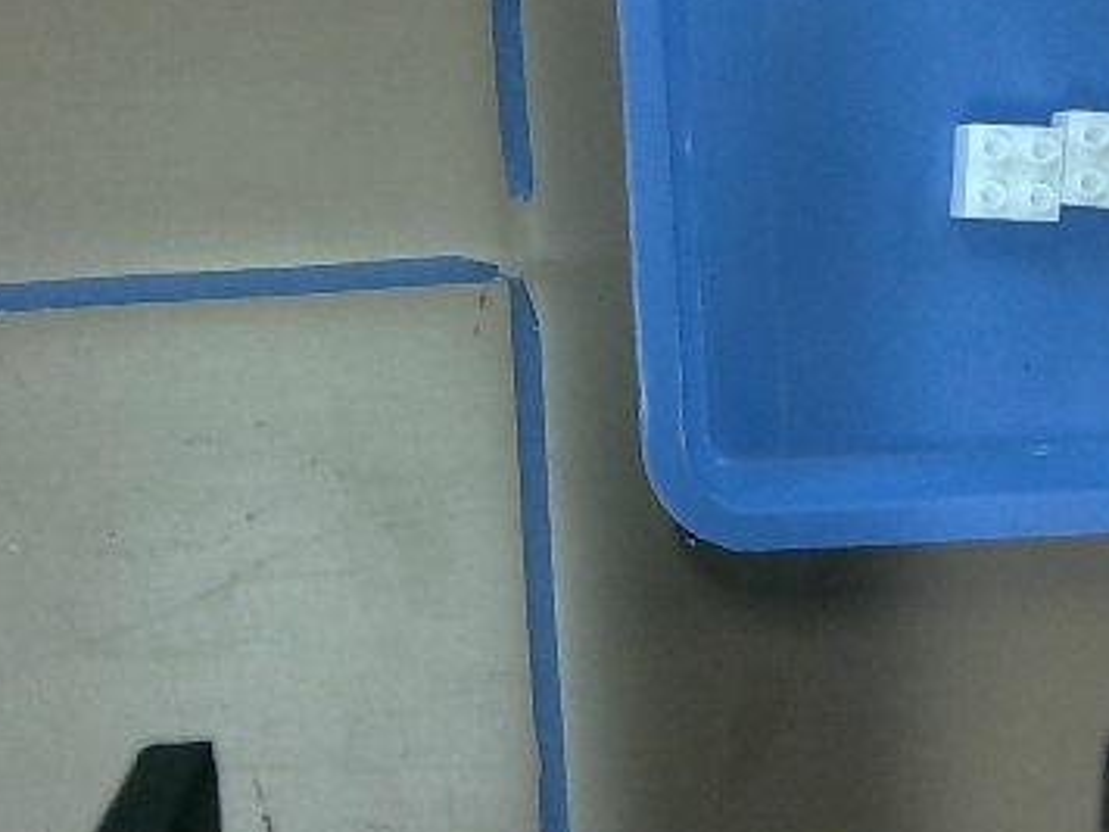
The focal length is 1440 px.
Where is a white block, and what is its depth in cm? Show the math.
Location: (1001, 169)
Opposite edges: (954, 172), (1060, 172)
Apparent span = 1060 - 954 = 106 px
Physical span ≈ 3.6 cm
Depth = focal length × physical span / apparent span = 1440 × 3.6 / 106 = 48.9 cm
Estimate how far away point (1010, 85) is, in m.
0.510
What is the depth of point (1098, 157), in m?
0.491
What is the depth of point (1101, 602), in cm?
51.5
